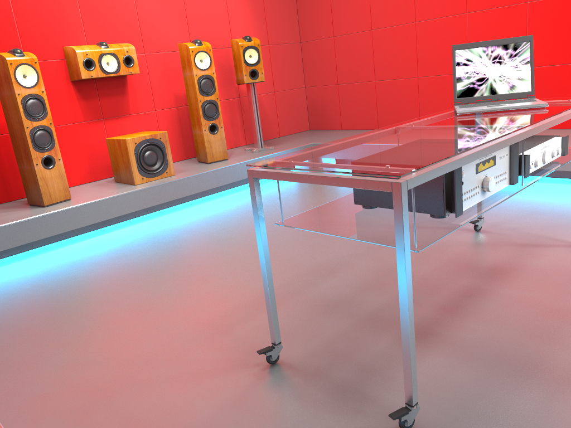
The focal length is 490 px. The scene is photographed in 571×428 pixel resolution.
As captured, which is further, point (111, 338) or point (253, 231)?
point (253, 231)

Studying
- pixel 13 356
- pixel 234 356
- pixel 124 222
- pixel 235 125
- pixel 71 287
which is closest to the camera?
pixel 234 356

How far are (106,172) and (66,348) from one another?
2552 mm

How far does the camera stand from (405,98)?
490cm

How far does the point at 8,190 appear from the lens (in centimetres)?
375

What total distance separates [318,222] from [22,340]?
1.40 meters

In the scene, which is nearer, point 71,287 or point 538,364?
point 538,364

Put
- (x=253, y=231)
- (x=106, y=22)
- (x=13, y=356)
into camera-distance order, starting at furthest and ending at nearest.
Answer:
(x=106, y=22) → (x=253, y=231) → (x=13, y=356)

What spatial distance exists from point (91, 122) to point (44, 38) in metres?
0.71

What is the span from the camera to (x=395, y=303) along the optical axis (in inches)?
78.8

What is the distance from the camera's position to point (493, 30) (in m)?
4.14

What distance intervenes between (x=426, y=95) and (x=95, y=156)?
3074 mm

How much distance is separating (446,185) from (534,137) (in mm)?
854

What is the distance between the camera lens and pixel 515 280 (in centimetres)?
207

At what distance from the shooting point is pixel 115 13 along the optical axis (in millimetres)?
4151

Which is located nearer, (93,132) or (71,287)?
(71,287)

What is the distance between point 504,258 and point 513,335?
70 centimetres

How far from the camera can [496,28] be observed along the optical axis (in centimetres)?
412

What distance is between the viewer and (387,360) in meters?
1.63

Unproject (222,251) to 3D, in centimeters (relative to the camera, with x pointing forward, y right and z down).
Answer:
(286, -36, 22)

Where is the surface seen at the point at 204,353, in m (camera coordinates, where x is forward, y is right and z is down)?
(1.80, -0.29, 0.51)

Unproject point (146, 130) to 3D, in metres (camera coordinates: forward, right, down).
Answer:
(4.47, -1.26, -0.76)

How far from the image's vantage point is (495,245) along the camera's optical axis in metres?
2.46
